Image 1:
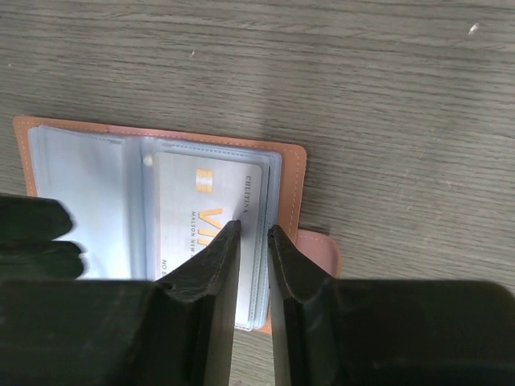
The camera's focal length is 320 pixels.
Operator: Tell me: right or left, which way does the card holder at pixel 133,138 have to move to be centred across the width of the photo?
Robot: right
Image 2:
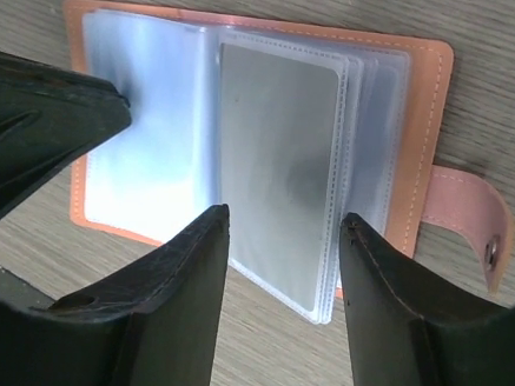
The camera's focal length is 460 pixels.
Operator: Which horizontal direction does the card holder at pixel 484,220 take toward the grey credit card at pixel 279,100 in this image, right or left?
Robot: left
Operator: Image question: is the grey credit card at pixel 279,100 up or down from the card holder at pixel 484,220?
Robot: up
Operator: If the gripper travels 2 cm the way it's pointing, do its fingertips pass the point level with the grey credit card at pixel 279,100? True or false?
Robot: false
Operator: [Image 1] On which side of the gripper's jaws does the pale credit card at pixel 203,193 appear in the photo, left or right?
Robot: left
